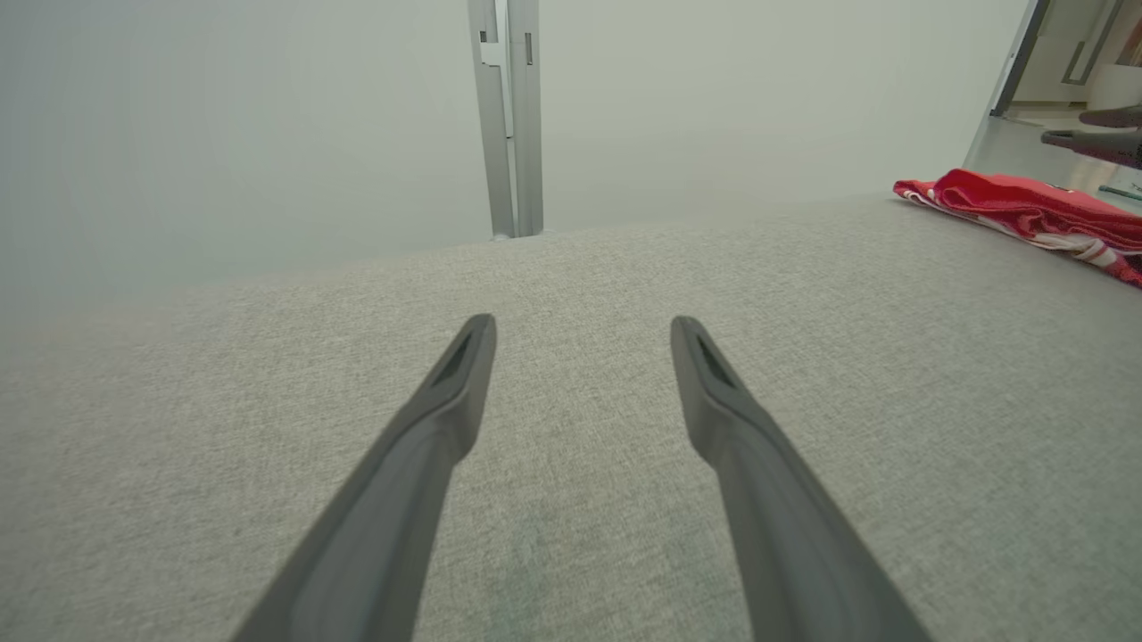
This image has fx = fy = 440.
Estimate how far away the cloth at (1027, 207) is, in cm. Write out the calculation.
Physical size ≈ 4.4 cm
Edges: (1017, 237), (1038, 181)
Size in the image = √((1038 − 1017)² + (237 − 181)²) = 60 px
Depth = focal length × physical size ÷ size in the image = 440 × 4.4 ÷ 60 = 32.3 cm
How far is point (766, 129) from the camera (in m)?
0.70
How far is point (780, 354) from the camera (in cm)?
20.6
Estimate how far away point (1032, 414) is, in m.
0.18
